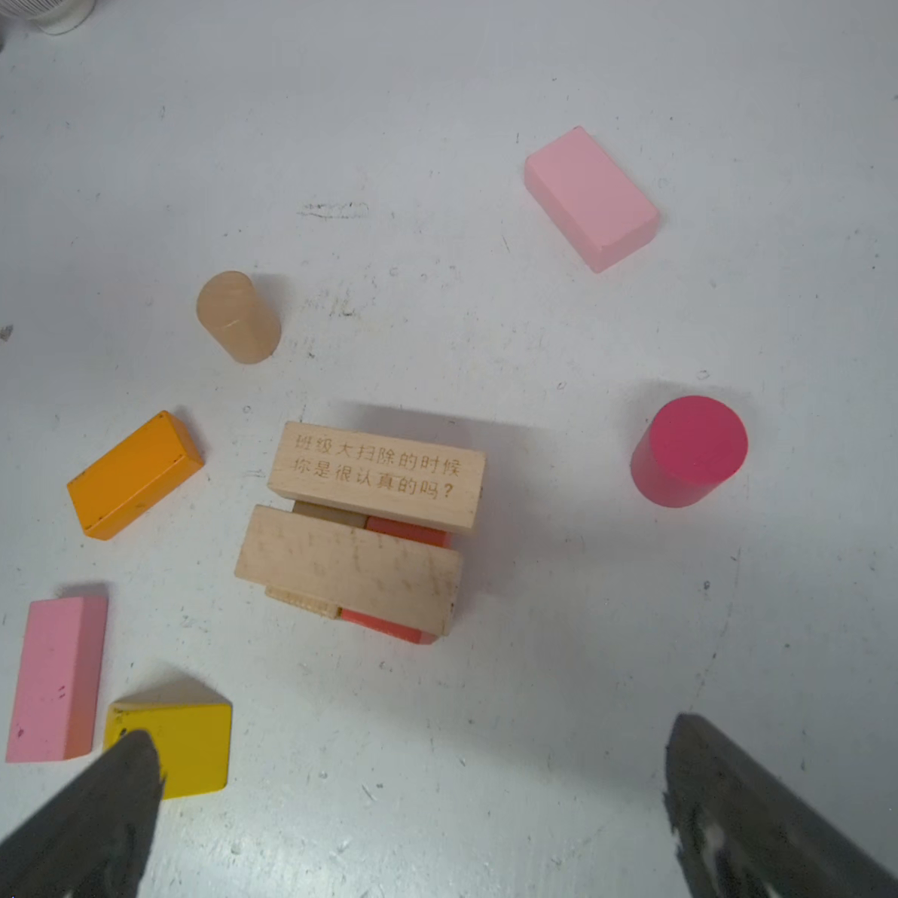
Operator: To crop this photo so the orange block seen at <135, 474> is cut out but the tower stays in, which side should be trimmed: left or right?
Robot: left
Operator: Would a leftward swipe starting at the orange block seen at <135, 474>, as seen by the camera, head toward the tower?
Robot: no
